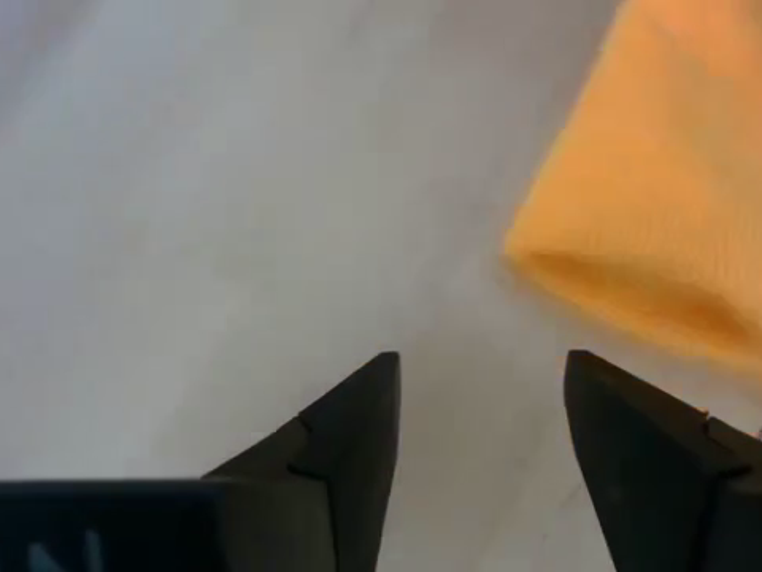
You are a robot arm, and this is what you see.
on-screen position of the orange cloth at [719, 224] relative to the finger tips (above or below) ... Above.
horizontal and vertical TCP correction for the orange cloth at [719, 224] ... Right by 0.070 m and up by 0.024 m.
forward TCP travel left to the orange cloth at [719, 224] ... 0.044 m.
